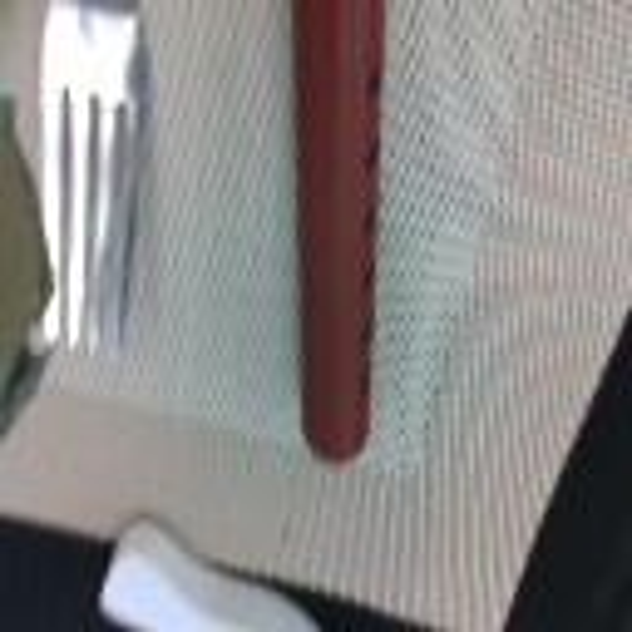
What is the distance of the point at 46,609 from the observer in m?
0.20

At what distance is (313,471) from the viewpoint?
190 mm

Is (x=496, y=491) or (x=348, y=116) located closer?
(x=348, y=116)

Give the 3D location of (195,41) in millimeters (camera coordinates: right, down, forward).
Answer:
(-28, -49, 143)

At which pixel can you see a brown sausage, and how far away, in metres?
[338, 224], 0.148 metres

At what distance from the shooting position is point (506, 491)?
0.639 ft

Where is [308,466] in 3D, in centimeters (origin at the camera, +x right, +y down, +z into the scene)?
(-0.2, 3.4, 18.9)

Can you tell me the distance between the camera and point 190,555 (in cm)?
19.9

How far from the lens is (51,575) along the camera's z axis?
200 mm

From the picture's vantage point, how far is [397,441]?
186 mm

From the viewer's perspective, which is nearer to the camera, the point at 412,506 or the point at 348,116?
the point at 348,116

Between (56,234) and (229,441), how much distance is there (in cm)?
6.6

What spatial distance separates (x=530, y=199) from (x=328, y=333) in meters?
0.06

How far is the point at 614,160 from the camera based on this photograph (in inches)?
6.16

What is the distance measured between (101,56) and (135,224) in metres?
0.03

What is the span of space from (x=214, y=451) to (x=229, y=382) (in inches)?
0.78

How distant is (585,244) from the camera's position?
0.17 m

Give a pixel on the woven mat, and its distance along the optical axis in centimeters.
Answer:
(496, 323), 17.2 centimeters
